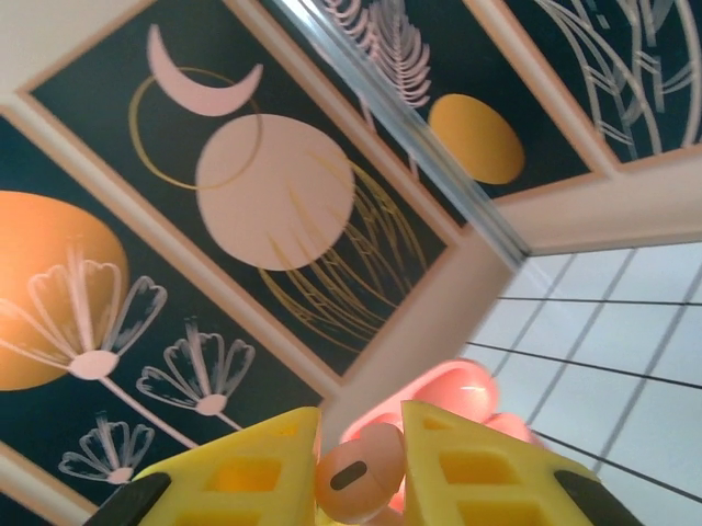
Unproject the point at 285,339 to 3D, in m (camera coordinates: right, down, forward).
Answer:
(-0.104, 0.114, 0.692)

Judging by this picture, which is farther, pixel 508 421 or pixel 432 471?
pixel 508 421

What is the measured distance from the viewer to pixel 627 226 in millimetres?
628

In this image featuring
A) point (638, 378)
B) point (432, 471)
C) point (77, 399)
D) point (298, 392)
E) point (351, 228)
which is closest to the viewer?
point (432, 471)

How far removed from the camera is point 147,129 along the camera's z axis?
0.631 meters

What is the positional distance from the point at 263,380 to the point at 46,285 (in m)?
0.329

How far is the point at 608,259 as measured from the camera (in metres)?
0.621

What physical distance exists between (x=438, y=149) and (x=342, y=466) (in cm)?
74.5

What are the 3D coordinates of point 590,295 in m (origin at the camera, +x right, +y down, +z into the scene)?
(0.331, 0.038, 0.593)

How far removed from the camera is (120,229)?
2.012ft

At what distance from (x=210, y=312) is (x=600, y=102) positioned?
1.943 ft

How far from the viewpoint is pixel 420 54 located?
64.1 centimetres

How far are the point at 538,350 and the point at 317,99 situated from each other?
522 millimetres

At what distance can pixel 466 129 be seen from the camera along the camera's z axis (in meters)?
0.700

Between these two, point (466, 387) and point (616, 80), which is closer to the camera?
point (466, 387)

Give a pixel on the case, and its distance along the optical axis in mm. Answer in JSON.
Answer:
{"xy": [460, 401], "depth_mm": 136}

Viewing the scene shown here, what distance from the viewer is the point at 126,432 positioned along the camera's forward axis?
1.987 feet

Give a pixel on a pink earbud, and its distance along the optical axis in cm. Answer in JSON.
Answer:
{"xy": [358, 473], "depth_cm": 8.7}

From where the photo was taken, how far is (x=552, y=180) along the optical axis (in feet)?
2.160
